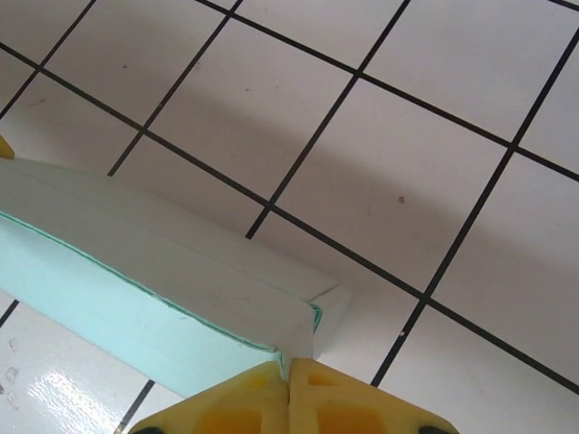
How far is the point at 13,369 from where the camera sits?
23.0 centimetres

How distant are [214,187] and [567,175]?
198 millimetres

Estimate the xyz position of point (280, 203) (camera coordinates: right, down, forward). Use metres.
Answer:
(-0.006, -0.007, 0.241)

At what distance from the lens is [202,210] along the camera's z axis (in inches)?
9.63

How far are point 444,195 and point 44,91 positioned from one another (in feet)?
0.898

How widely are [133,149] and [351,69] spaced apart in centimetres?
14.7

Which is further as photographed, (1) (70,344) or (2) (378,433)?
(1) (70,344)

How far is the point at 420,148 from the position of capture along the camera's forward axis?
9.49 inches

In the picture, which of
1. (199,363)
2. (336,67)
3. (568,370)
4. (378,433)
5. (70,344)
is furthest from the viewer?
(336,67)

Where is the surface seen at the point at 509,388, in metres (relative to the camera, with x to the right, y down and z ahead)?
(0.108, 0.084, 0.201)

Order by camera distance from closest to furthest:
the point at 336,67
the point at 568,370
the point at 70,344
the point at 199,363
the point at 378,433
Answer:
the point at 378,433 < the point at 199,363 < the point at 568,370 < the point at 70,344 < the point at 336,67

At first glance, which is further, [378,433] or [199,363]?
[199,363]

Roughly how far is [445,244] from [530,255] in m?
0.043

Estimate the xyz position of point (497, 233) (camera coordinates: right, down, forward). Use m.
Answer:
(0.111, 0.009, 0.223)

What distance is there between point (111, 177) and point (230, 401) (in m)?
0.221

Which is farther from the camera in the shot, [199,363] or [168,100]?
[168,100]

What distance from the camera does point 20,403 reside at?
0.734 ft

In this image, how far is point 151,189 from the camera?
253 mm

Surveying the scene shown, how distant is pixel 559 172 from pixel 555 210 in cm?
2.2

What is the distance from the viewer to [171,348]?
116mm

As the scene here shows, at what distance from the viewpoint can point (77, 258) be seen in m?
0.128

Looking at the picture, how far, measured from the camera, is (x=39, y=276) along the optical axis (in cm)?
13.0

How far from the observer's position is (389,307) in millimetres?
218
